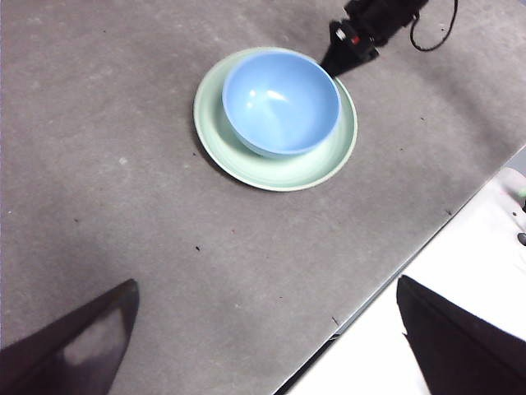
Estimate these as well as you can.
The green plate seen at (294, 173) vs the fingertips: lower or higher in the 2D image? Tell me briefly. In the 2D image, the green plate seen at (294, 173) appears higher than the fingertips.
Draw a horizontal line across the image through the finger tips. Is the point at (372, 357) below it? Yes.
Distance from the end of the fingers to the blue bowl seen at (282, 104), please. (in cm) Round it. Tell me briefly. 41 centimetres.
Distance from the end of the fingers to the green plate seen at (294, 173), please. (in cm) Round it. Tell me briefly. 34 centimetres.
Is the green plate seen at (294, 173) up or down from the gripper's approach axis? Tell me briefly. It's down.
